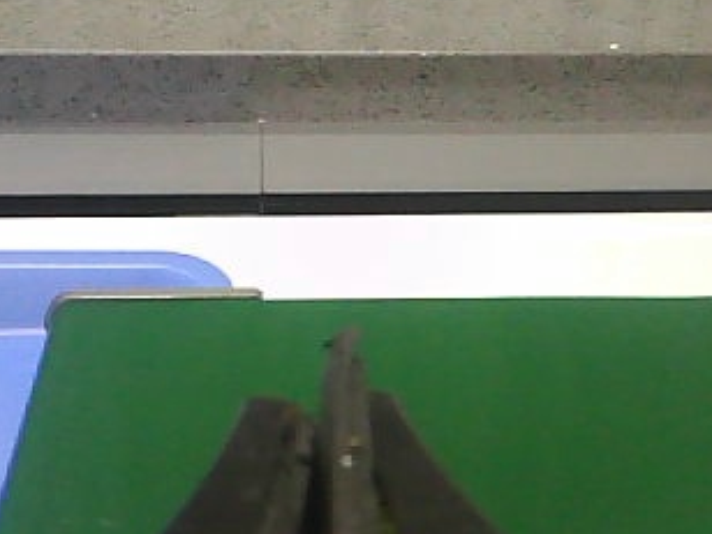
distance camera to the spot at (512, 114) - 22.4 in
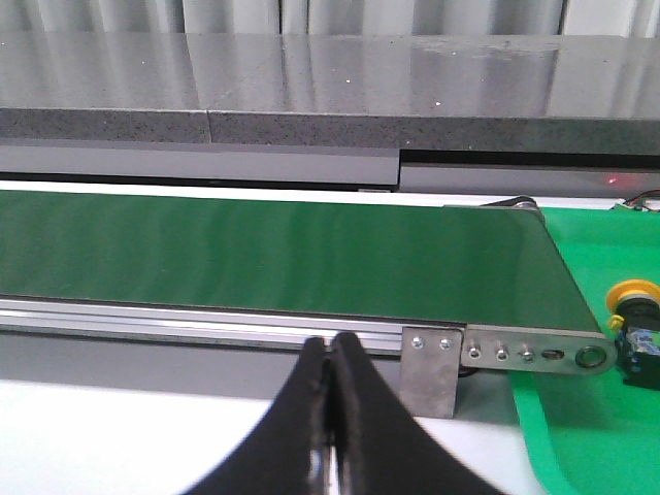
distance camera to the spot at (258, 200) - 16.8 in
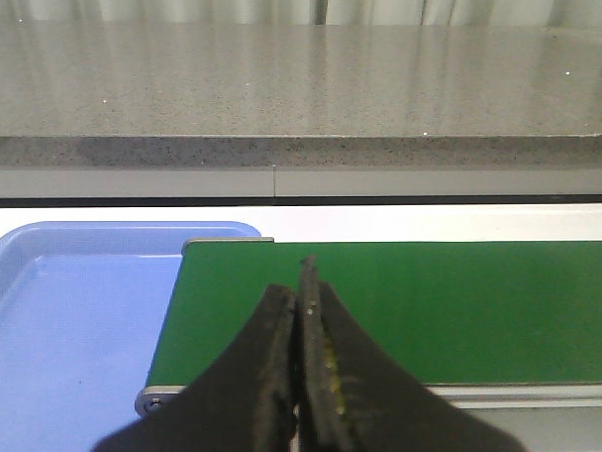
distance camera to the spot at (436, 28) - 41.2 in
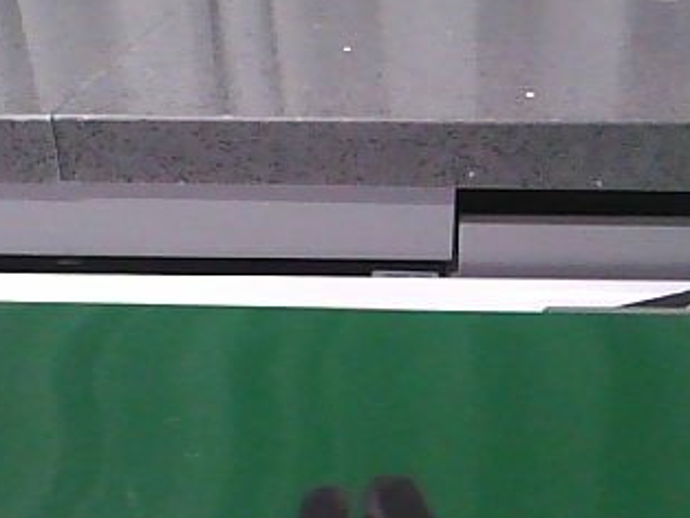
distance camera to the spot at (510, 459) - 13.2 in
